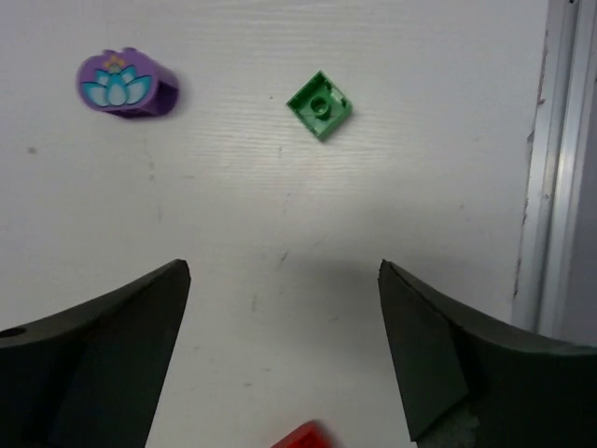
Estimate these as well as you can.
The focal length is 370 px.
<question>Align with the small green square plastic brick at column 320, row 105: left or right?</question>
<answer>right</answer>
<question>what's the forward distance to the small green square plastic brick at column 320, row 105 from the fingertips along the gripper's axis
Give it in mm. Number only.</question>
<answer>142</answer>
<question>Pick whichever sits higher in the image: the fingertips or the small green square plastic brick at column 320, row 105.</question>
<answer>the small green square plastic brick at column 320, row 105</answer>
